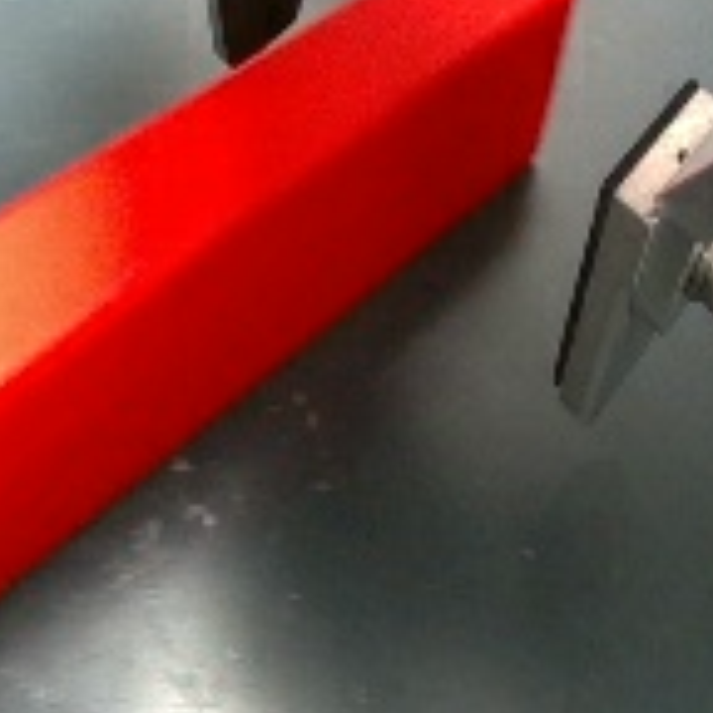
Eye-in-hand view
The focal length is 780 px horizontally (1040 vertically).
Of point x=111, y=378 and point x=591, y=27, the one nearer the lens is point x=111, y=378.
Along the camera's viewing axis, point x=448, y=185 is 15.7 centimeters out.
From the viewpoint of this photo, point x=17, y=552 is 12.8 centimeters away.
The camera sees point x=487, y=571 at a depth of 13.6 centimeters.
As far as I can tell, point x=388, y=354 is 15.5 centimeters from the camera.
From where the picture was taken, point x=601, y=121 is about 18.6 centimeters away.
